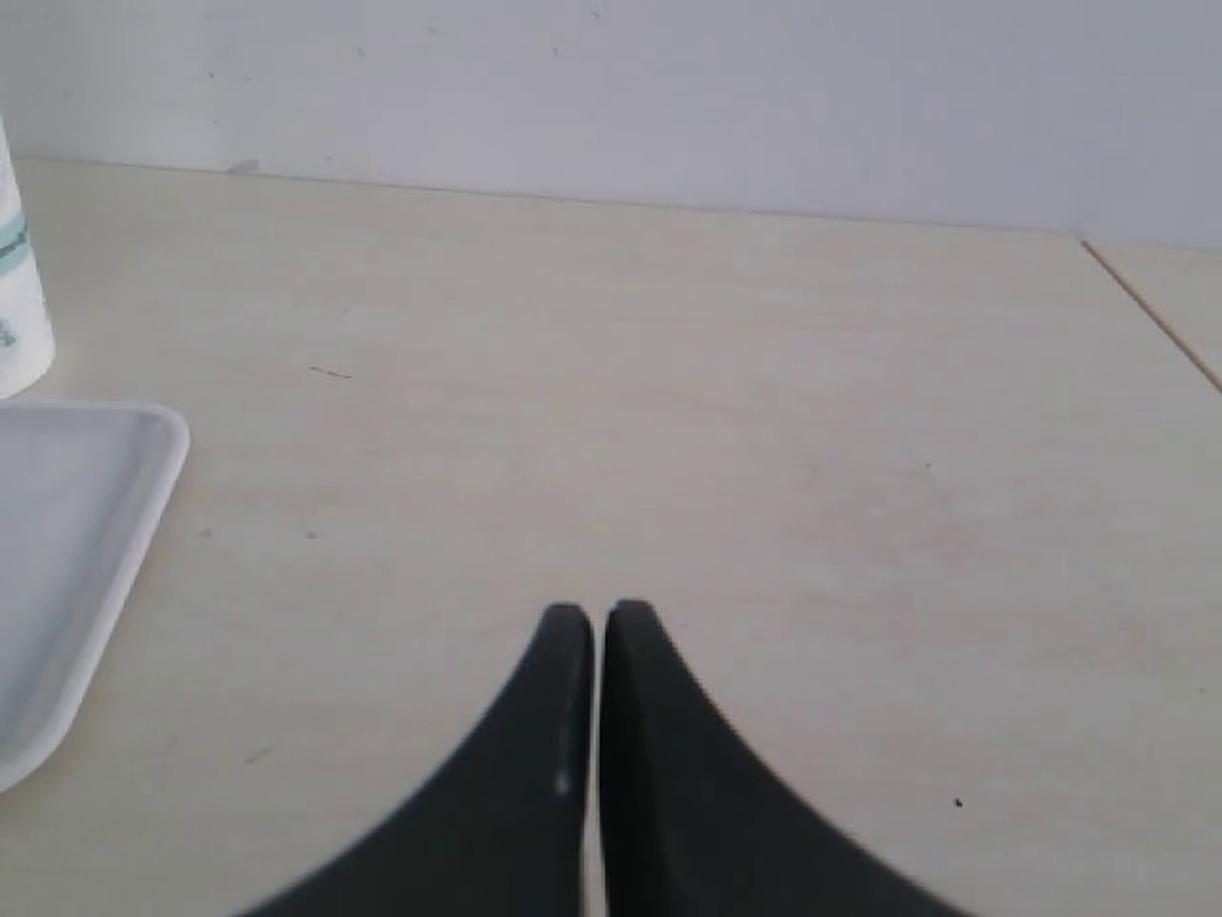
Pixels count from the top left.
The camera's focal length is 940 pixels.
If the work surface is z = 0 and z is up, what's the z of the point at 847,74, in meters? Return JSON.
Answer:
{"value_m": 0.104}
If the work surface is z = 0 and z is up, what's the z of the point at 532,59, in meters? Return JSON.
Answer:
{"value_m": 0.097}
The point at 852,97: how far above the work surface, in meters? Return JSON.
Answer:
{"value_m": 0.089}
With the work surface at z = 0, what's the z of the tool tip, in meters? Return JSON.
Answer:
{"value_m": 0.164}
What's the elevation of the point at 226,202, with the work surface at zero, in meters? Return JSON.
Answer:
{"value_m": 0.000}
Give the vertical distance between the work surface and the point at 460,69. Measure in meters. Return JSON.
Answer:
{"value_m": 0.086}
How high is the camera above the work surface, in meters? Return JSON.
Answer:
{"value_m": 0.259}
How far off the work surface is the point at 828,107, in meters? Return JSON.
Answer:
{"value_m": 0.081}
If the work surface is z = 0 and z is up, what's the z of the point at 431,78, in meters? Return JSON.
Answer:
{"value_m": 0.079}
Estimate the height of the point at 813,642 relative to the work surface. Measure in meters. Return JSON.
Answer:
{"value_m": 0.000}
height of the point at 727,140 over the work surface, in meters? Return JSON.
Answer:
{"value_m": 0.053}
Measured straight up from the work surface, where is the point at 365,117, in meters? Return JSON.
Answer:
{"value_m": 0.049}
